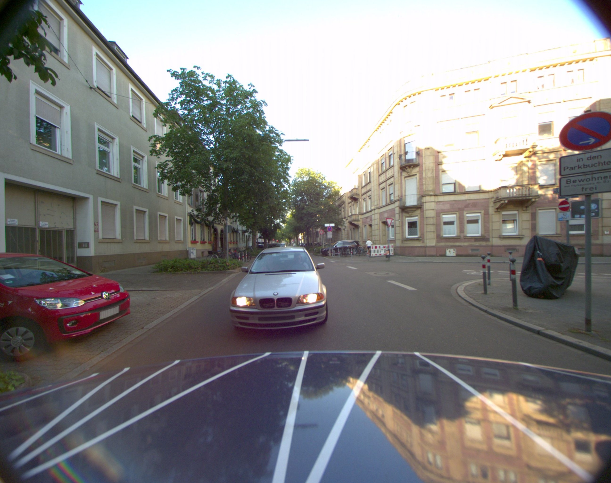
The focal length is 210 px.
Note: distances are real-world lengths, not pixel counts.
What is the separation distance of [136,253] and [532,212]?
2765 centimetres

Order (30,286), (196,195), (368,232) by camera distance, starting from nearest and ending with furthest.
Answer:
1. (30,286)
2. (196,195)
3. (368,232)

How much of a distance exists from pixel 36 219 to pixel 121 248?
3.82m

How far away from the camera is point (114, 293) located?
4.28 metres

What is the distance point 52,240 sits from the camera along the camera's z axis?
30.7 feet

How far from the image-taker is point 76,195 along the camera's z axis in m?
9.66

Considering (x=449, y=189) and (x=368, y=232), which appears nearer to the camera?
(x=449, y=189)

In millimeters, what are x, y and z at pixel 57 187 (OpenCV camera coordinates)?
(-10273, -2317, 8846)

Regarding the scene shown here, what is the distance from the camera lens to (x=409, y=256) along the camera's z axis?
18.5 meters

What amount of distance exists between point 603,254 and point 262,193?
76.9 ft

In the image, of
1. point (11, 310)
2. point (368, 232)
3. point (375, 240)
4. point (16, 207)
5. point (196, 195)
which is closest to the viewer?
point (11, 310)

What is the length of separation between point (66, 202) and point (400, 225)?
21.7m

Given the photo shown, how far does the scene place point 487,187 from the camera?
655 inches

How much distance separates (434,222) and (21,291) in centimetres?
2083

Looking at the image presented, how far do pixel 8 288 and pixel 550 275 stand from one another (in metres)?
10.5

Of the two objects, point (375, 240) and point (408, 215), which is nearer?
point (408, 215)

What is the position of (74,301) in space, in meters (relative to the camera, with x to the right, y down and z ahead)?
(-3.70, 0.92, 3.42)

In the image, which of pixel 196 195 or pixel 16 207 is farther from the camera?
pixel 196 195

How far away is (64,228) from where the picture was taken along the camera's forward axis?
31.9 ft

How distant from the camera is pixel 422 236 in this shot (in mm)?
18018

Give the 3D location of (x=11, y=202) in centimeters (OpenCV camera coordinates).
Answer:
(-1080, -150, 786)

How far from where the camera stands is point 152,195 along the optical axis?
15232 millimetres

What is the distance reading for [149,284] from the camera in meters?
8.89
